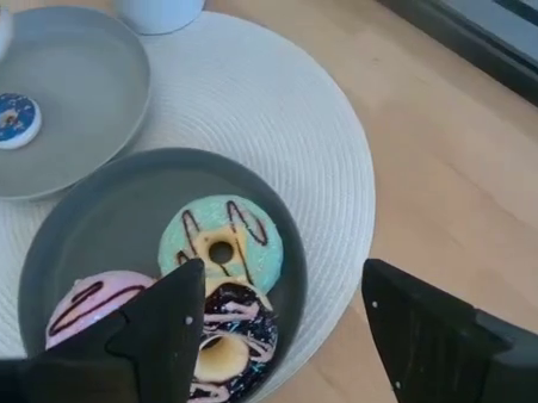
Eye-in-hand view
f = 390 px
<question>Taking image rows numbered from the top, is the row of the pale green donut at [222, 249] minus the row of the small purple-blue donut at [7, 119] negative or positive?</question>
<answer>positive</answer>
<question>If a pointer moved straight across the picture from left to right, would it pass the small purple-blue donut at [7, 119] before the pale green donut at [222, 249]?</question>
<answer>yes</answer>
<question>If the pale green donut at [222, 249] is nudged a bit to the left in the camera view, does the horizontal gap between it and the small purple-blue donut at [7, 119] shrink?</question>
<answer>yes</answer>
